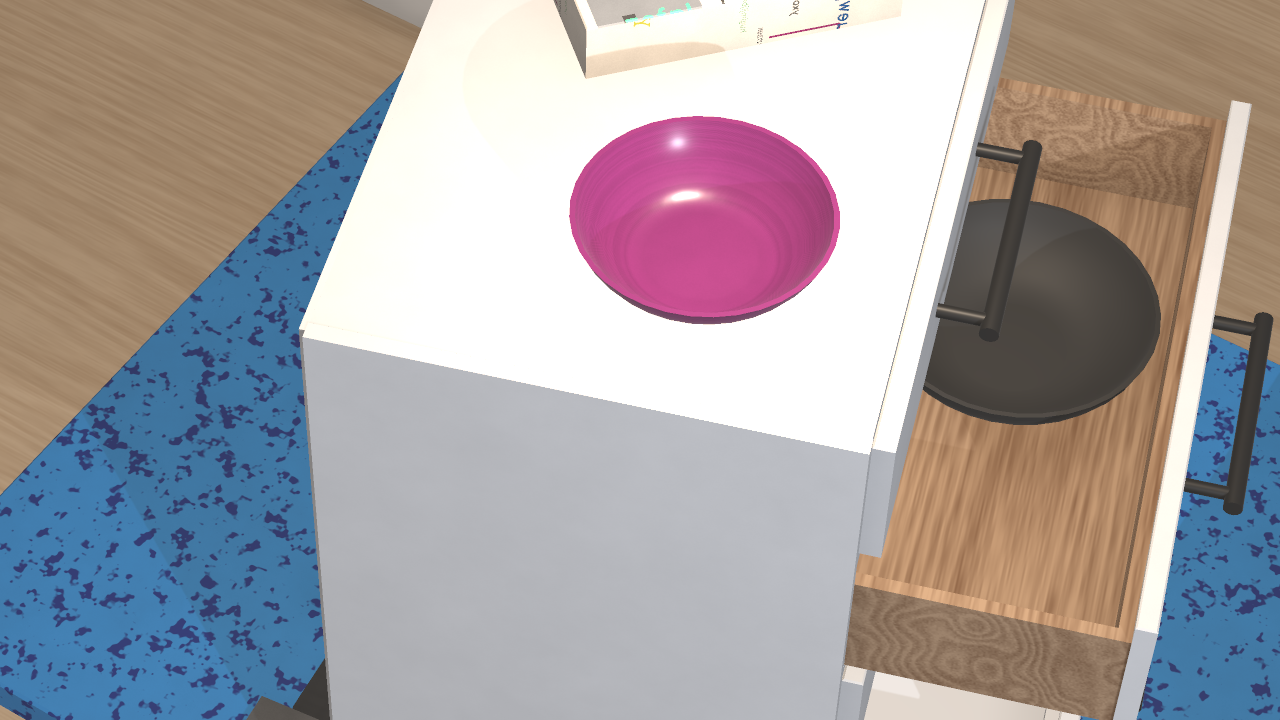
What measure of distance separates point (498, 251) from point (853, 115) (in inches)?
8.45

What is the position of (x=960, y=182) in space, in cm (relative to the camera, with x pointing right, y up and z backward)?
(17.2, 9.5, -178.3)

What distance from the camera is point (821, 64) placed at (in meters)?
1.820

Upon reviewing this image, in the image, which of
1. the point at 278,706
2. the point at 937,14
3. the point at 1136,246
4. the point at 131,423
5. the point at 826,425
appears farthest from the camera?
the point at 131,423

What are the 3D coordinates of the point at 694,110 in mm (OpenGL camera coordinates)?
(29, 134, -1795)

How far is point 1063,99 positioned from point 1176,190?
9.7cm

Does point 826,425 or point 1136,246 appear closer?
point 826,425

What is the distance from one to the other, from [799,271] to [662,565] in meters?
0.178

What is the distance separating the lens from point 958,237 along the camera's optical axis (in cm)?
185.9

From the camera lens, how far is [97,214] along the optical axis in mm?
3492

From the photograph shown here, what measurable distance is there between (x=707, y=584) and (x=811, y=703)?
10.8cm

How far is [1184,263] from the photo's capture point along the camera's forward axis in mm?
1965

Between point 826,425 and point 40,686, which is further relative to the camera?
point 40,686

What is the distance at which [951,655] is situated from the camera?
5.859 feet

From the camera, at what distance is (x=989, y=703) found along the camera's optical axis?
2046 mm

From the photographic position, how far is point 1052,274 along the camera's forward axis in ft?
6.503

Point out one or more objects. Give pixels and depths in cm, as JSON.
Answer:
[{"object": "bowl", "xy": [704, 219], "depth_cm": 173.9}]

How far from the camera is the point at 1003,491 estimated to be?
189.2cm
